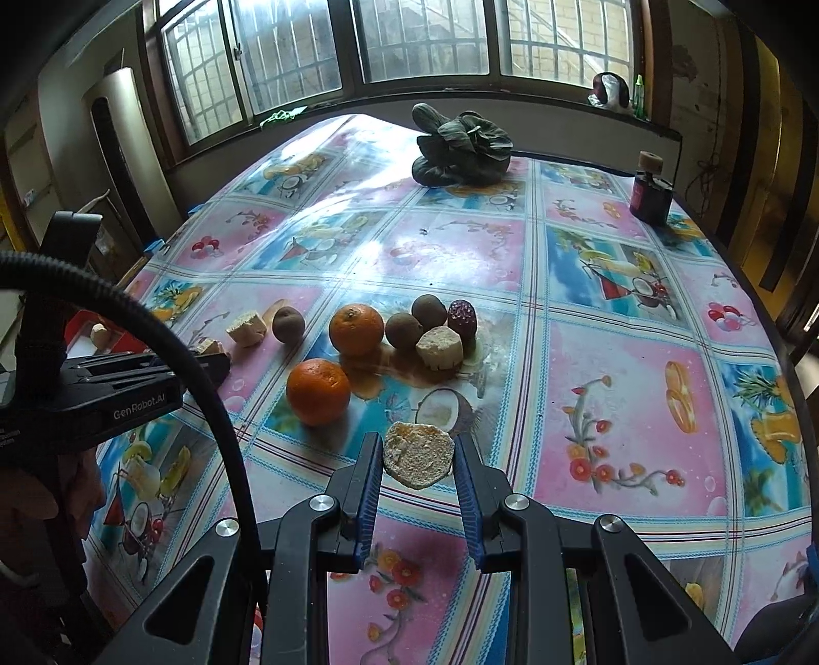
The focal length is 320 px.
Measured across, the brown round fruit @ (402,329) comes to 2 centimeters.
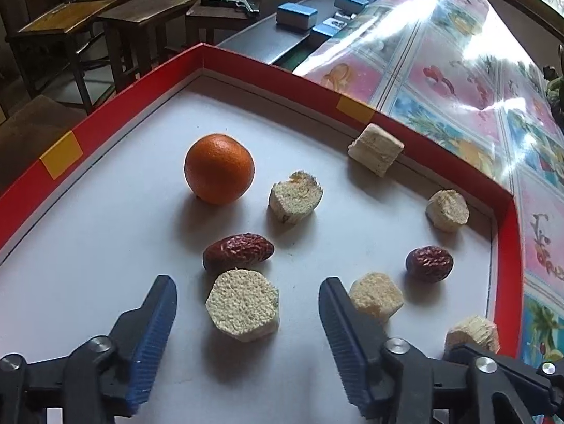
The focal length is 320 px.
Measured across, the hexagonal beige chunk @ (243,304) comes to 3 centimeters.
